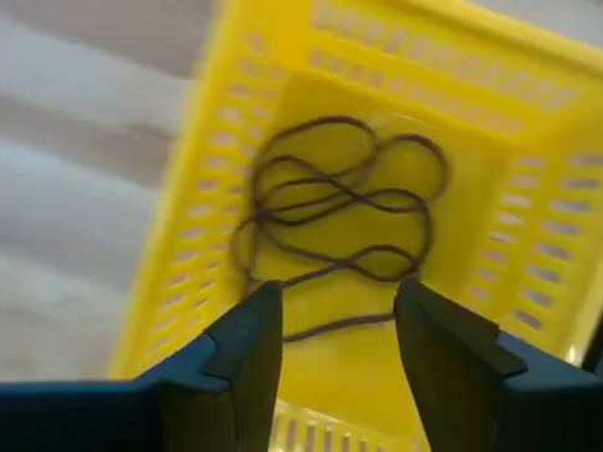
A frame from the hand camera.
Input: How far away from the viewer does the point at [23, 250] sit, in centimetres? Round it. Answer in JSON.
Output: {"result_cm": 16}
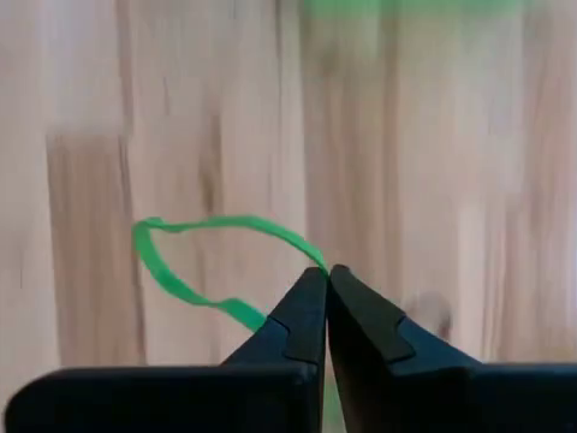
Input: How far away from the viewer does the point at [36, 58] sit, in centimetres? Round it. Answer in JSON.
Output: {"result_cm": 20}
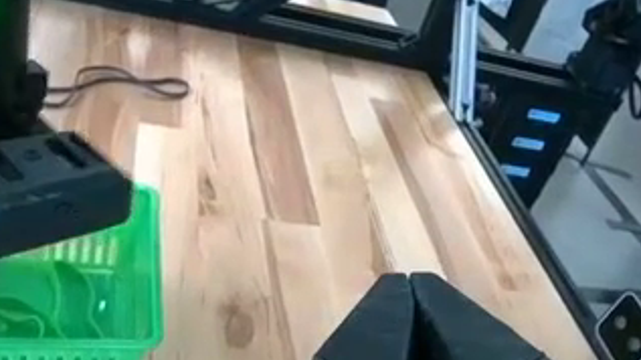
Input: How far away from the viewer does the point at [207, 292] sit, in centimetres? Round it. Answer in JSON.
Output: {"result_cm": 39}
